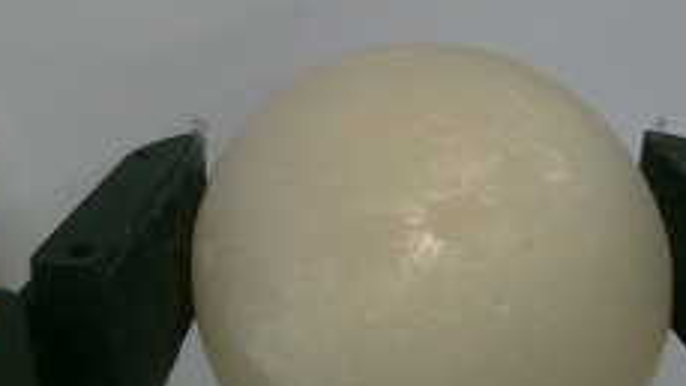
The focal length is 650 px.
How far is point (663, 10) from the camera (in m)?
0.245
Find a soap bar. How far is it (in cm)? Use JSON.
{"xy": [435, 261], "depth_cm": 7.4}
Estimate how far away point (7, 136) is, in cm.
20.8
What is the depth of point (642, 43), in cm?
23.6
